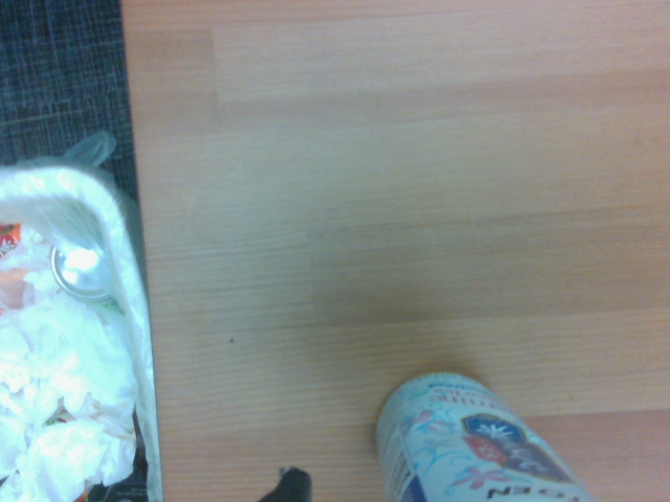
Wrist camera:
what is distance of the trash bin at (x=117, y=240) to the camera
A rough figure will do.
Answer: Estimated at 355 mm.
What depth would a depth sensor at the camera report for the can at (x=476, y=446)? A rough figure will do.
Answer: Its depth is about 182 mm.
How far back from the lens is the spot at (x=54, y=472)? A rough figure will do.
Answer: Around 431 mm.
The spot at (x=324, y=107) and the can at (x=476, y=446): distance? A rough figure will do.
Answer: My estimate is 154 mm.
